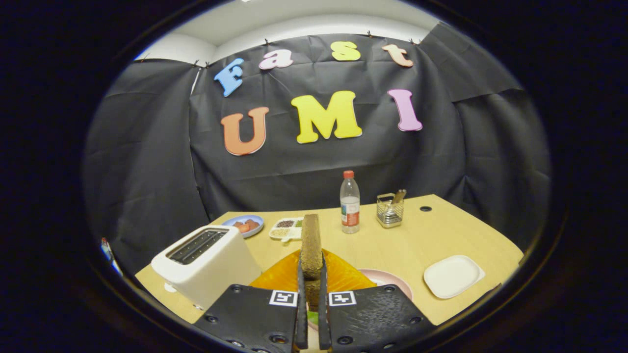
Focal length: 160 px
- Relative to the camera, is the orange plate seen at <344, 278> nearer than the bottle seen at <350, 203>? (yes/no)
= yes
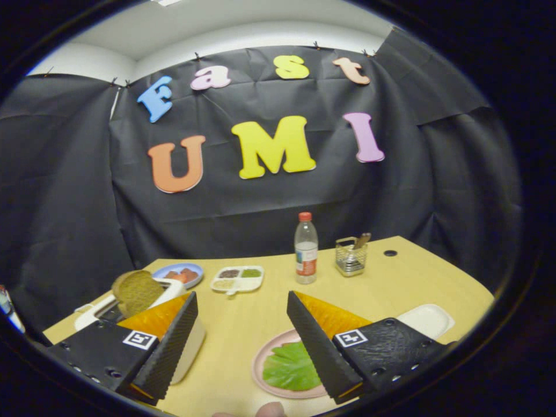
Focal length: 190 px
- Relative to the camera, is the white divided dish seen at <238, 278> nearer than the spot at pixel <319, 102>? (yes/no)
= yes
